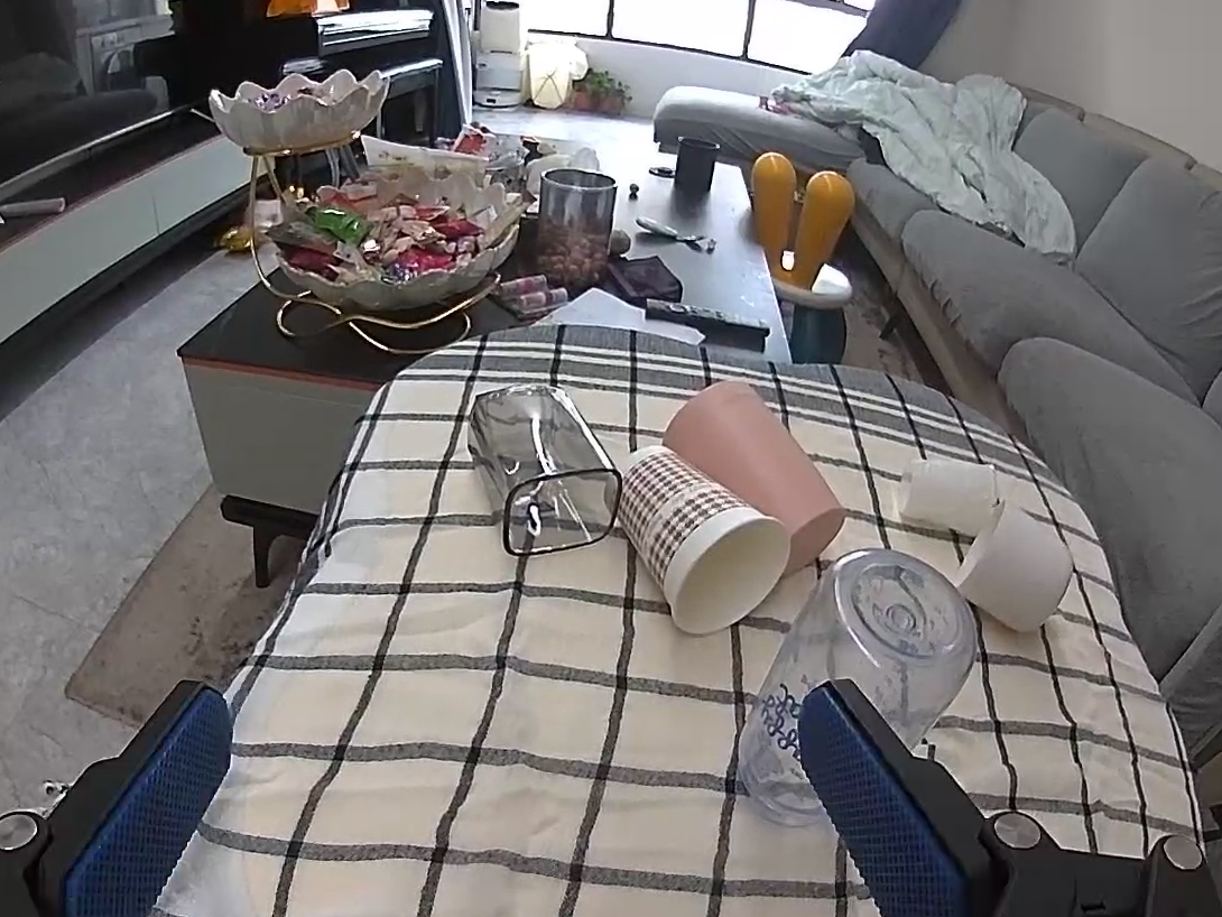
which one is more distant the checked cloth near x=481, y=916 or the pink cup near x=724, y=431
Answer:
The pink cup is further.
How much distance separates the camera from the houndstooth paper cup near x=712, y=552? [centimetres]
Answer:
I'd estimate 31.3 centimetres.
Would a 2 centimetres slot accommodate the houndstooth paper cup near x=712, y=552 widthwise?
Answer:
No
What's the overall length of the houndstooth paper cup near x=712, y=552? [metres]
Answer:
About 0.093 metres, I think.
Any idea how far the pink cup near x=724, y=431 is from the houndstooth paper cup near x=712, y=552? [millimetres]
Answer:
Close to 97 millimetres.
